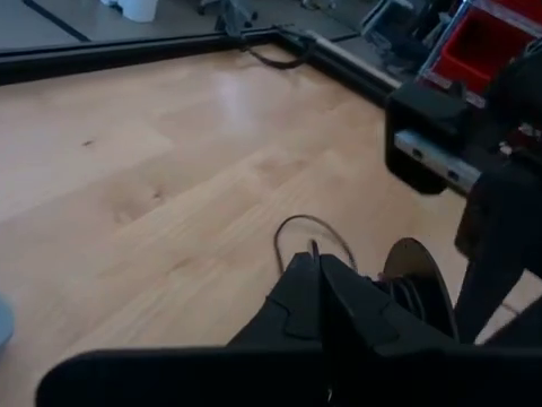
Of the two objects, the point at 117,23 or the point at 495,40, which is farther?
the point at 117,23

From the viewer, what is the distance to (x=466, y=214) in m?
0.150

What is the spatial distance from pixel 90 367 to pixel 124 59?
413 mm

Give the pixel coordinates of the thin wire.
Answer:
(313, 245)

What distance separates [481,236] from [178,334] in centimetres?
15.6

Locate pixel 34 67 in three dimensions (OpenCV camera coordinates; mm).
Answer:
(-200, -115, 317)

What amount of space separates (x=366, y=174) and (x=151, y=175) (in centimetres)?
22.8

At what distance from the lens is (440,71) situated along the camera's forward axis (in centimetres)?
165.6

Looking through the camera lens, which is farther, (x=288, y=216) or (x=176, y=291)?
(x=288, y=216)

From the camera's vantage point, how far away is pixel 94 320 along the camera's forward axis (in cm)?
19.0

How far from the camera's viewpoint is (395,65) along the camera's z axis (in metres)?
2.929

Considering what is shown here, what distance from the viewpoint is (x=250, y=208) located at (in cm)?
29.3

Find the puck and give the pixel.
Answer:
[420, 287]

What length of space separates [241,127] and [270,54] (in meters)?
0.237

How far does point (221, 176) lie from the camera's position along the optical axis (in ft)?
1.018

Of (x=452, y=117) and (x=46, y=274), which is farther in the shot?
(x=46, y=274)

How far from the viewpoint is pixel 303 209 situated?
0.315m

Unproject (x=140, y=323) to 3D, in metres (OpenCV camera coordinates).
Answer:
(-0.069, 0.064, 0.197)

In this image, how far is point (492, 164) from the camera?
15.7cm
